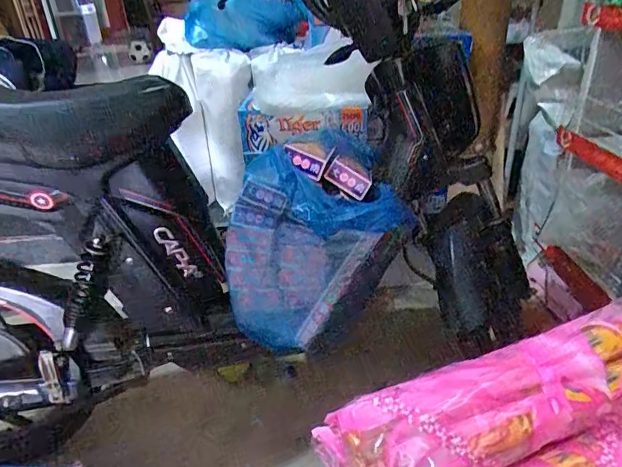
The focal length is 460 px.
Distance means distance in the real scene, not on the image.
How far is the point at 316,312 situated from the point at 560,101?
3.514 ft

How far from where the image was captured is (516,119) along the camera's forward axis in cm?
167.9

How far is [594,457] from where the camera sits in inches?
14.97

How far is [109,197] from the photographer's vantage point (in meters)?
0.791

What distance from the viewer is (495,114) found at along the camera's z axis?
176.5 centimetres

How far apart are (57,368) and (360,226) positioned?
63.1 centimetres

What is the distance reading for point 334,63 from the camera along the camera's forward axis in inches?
43.75

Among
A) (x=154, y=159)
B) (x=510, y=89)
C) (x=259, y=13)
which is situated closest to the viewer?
(x=154, y=159)

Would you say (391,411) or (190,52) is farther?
(190,52)

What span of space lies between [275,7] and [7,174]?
42.49 inches

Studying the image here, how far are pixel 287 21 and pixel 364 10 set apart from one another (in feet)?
2.555

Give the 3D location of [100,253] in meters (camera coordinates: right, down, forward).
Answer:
(-0.383, 0.036, 0.843)

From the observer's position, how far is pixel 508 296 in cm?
116.3

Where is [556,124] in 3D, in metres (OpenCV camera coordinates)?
(0.764, -0.340, 1.441)

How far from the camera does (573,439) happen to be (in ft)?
1.293

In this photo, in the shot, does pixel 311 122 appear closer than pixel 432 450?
No

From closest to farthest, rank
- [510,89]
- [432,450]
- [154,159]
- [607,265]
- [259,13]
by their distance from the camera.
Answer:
[432,450], [154,159], [607,265], [259,13], [510,89]

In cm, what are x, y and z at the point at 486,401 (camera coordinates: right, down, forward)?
(14.4, 13.8, 38.0)

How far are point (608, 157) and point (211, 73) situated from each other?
1.301 meters

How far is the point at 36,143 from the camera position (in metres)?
0.717

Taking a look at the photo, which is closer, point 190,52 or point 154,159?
point 154,159

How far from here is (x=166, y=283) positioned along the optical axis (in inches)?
35.56

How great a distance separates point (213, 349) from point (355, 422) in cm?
62.1
